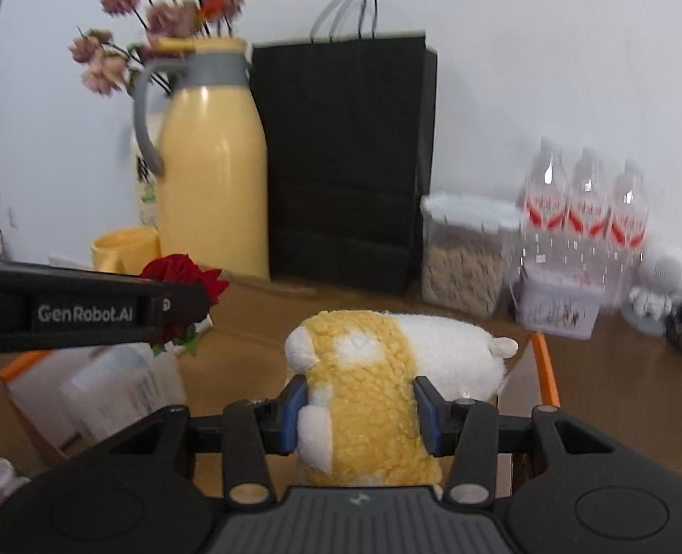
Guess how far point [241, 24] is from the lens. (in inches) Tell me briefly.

From the viewpoint of this photo, point [241, 24] is 21.1 inches away.

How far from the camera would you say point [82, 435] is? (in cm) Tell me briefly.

Point [82, 435] lies at roughly 20.1 centimetres from the camera.

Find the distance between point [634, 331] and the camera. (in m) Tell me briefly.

The camera is separated from point [634, 331] by 0.403 metres.

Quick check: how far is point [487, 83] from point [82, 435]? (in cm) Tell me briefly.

The straight-line distance between point [487, 83] and point [82, 435] is 59.5 centimetres.

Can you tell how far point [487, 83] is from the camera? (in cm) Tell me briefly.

Point [487, 83] appears at a camera distance of 44.5 centimetres.

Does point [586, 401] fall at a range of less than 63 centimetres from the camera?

Yes

